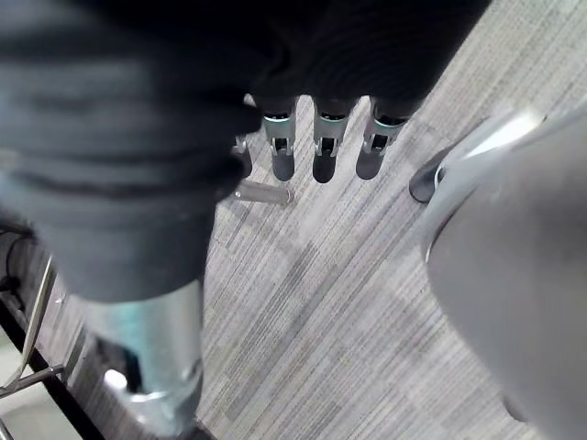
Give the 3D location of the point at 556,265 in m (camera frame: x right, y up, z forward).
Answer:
(0.125, -0.016, 0.127)

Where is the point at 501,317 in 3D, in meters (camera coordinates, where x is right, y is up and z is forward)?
(0.118, -0.048, 0.153)

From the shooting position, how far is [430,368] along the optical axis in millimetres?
538

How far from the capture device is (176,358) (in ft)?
0.25

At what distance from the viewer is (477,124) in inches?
18.75

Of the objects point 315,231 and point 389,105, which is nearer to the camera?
point 389,105

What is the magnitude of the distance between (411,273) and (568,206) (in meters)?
0.44

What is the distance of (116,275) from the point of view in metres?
0.06

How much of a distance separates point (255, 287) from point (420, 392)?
40.7cm

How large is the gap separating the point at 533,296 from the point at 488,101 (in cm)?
47.0

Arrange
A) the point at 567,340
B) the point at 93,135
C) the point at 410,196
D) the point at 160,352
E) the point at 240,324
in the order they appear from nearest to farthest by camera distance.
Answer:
1. the point at 93,135
2. the point at 160,352
3. the point at 567,340
4. the point at 410,196
5. the point at 240,324

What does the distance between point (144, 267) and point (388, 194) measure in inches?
21.32

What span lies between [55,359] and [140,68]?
54.42 inches

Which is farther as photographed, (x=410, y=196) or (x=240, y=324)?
(x=240, y=324)

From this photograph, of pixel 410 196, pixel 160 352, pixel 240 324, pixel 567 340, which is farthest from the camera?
pixel 240 324

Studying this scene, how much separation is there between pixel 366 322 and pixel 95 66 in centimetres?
61.5

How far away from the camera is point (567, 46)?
1.380ft

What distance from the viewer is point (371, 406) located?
0.59 m

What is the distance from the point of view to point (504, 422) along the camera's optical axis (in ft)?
1.61

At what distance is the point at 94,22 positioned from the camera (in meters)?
0.04

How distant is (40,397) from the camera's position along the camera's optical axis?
0.94m

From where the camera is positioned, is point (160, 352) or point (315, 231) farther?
point (315, 231)

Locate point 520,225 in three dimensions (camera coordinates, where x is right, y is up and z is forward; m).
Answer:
(0.124, 0.003, 0.147)
